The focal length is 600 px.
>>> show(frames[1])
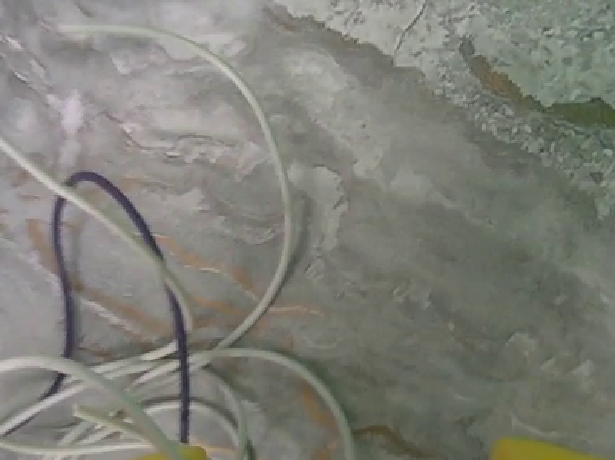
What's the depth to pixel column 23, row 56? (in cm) 14.3
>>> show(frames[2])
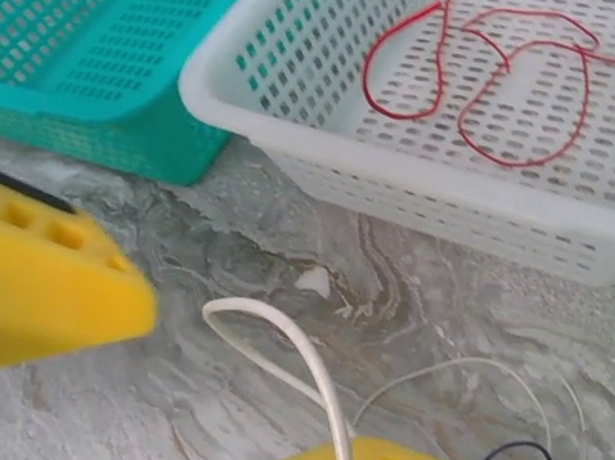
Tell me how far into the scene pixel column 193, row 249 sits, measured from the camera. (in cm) 37.6
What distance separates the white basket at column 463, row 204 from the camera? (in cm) 22.6
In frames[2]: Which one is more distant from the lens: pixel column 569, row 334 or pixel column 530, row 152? pixel column 530, row 152
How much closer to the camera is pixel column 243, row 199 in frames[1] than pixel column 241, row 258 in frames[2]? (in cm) 23.7
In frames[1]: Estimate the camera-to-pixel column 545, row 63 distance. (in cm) 10.9
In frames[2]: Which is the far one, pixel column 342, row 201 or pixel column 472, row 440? pixel column 342, row 201
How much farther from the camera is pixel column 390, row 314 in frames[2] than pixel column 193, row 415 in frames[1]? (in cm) 19.0
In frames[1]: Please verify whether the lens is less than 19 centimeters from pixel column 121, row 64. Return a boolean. true
